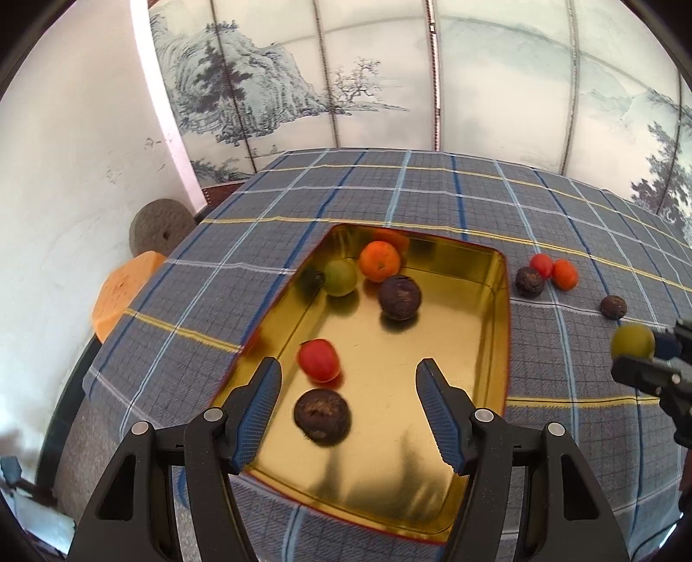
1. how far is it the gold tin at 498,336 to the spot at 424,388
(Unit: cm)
Around 12.1 centimeters
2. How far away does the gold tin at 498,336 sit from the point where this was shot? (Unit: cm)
Around 18.6 centimeters
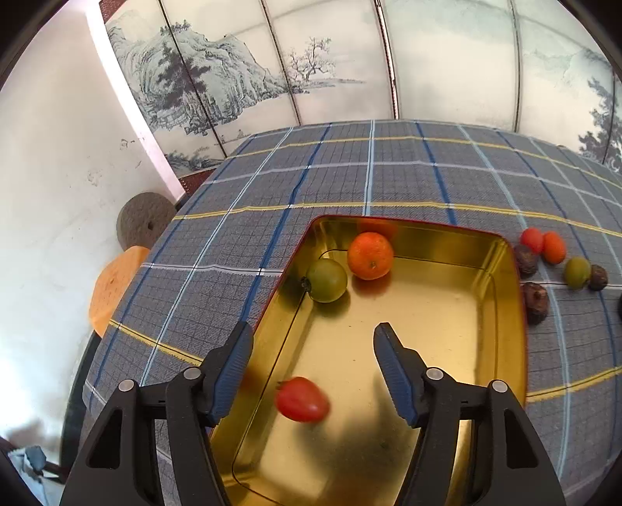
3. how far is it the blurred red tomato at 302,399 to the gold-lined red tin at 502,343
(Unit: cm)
Around 14.9 centimeters
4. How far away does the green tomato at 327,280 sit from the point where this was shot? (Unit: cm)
Around 18.6 centimeters
